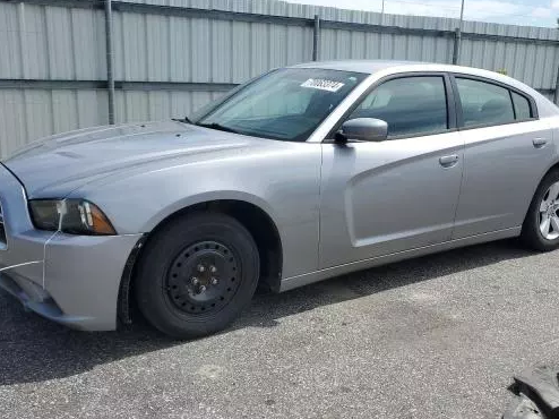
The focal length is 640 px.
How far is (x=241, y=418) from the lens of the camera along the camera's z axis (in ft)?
9.82

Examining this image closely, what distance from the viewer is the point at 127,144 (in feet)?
13.2

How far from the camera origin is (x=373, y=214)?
431 centimetres

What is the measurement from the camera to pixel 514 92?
5.42 metres

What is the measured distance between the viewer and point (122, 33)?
8.78 m

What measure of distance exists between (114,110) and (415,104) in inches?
208

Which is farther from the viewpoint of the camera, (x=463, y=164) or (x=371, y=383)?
(x=463, y=164)

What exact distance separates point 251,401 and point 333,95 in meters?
2.20

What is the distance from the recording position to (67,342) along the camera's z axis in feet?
12.2

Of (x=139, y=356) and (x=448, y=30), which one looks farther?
(x=448, y=30)

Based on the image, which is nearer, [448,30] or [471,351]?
[471,351]

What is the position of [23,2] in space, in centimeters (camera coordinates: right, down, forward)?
(-313, -252, 812)

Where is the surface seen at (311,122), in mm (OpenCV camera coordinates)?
(213, -569, 4255)

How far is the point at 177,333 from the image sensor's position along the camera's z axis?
3.69 m

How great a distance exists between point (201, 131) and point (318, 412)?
216 cm

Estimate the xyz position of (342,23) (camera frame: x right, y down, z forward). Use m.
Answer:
(1.03, -3.04, 10.60)

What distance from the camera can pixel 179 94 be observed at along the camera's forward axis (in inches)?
370

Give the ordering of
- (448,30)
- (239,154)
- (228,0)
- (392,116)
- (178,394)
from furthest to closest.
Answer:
(448,30), (228,0), (392,116), (239,154), (178,394)

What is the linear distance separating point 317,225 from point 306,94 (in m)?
1.09

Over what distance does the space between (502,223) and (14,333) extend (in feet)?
12.3

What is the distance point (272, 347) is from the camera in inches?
148

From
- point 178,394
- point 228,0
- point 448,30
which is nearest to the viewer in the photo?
point 178,394

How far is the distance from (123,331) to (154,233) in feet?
2.48
